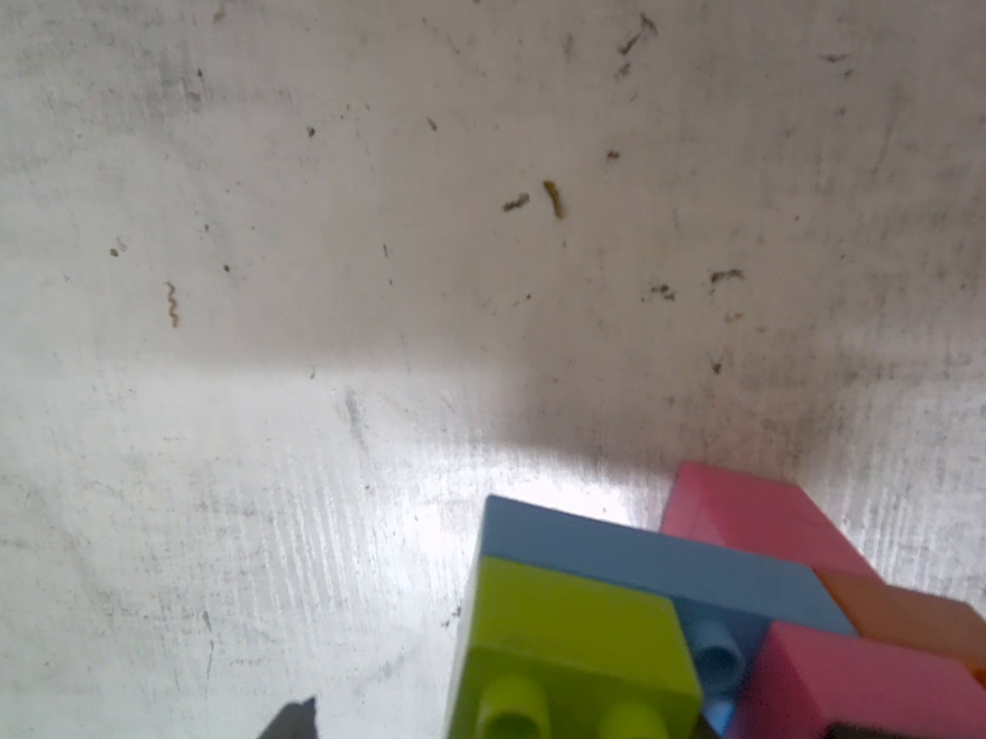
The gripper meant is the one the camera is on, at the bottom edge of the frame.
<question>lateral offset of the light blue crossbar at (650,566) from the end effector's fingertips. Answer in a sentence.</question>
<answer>Compared with the fingertips, the light blue crossbar at (650,566) sits off to the side by 2.6 centimeters right.</answer>
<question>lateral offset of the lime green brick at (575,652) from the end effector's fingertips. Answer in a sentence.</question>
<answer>Compared with the fingertips, the lime green brick at (575,652) sits off to the side by 1.1 centimeters right.</answer>
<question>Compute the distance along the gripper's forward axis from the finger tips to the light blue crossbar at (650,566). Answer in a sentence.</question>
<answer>The light blue crossbar at (650,566) lies ahead of the gripper tips, along the gripper axis, by 1.5 centimeters.</answer>
